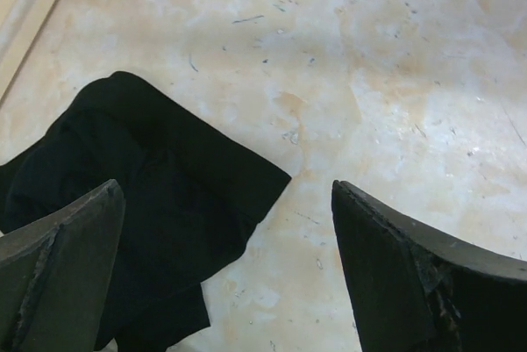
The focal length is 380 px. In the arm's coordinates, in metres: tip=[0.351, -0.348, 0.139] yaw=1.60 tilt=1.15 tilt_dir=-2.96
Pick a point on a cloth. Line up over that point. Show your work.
Cloth: pixel (201, 186)
Spot straight below the gripper: (284, 214)
Offset right in the image: about -0.053 m
Offset up in the image: about 0.019 m
Image right, in the arm's axes = (cos(yaw), sin(yaw)) = (cos(1.60), sin(1.60)) = (-0.029, 1.000)
Image up, in the arm's axes = (-sin(yaw), cos(yaw)) = (-1.000, -0.029)
Move = offset right * image right + offset up * image up = -0.053 * (-0.029, 1.000) + 0.019 * (-1.000, -0.029) = (-0.017, -0.054) m
Target = tip + move = (0.351, -0.348) + (-0.017, -0.054) = (0.334, -0.402) m
Distance to move = sqrt((-0.017)^2 + (-0.054)^2) = 0.057 m
Lined up already (within 0.02 m)? 0.057 >= 0.02, so no
